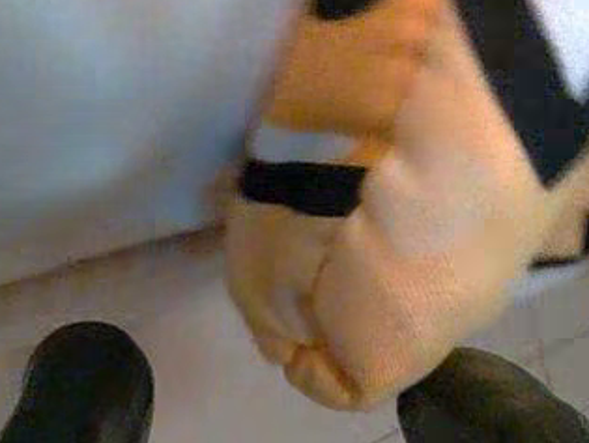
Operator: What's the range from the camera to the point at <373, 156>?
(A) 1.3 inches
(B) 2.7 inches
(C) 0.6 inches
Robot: B
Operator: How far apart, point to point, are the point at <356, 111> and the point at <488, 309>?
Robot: 0.9 inches
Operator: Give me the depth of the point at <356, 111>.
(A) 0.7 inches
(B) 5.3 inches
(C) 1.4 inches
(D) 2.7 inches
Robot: D
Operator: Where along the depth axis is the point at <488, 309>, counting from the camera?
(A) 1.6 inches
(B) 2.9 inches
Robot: B
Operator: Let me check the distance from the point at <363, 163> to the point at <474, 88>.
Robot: 0.4 inches
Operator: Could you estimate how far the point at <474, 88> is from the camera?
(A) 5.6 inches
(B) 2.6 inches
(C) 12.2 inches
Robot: B
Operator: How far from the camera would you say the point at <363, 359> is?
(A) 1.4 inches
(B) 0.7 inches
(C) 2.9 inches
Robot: C
